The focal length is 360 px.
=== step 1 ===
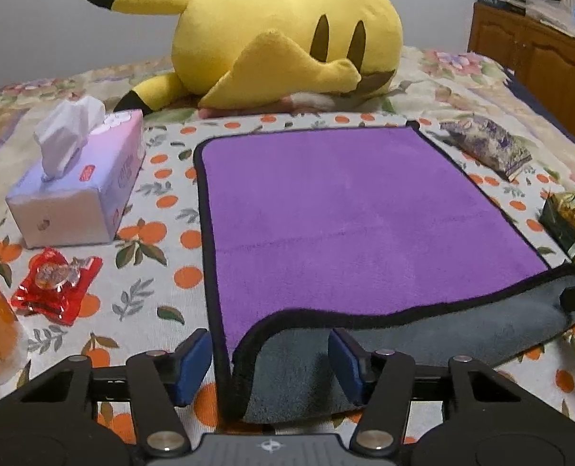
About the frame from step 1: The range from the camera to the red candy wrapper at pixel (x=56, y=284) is 212 millimeters.
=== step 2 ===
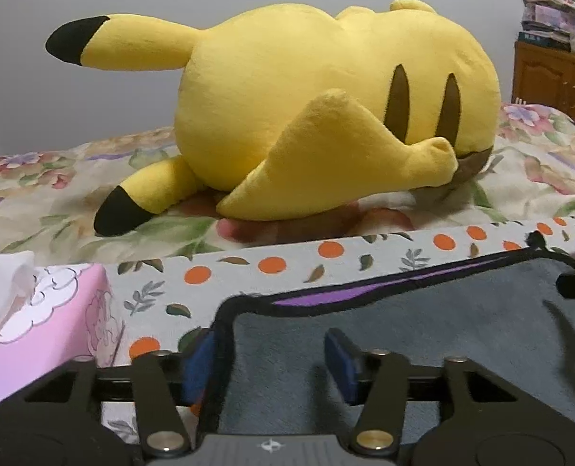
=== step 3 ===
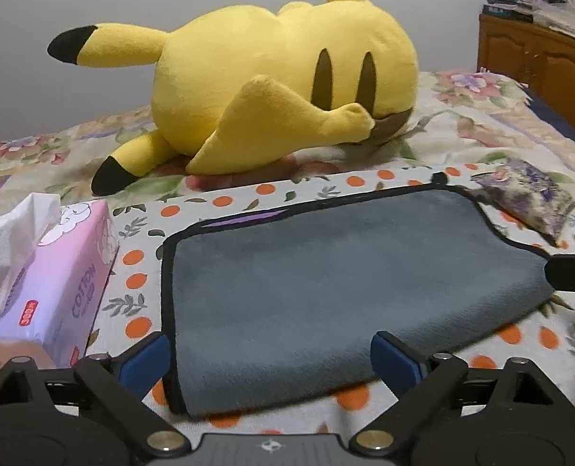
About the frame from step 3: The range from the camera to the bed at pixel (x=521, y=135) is 586 millimeters.
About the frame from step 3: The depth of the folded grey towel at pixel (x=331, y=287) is 247 millimeters.
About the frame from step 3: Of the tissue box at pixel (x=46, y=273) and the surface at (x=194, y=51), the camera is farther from the surface at (x=194, y=51).
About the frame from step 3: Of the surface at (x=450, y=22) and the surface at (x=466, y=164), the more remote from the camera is the surface at (x=450, y=22).
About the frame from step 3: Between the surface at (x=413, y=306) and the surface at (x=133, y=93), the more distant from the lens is the surface at (x=133, y=93).
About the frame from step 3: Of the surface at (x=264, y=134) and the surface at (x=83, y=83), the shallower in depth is the surface at (x=264, y=134).
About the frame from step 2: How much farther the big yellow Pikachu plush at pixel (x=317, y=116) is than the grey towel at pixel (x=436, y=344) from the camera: 59 millimeters.
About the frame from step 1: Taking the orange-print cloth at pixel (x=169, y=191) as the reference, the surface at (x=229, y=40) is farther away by 124 millimeters.
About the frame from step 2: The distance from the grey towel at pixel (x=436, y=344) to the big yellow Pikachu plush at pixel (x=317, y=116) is 170 millimeters.
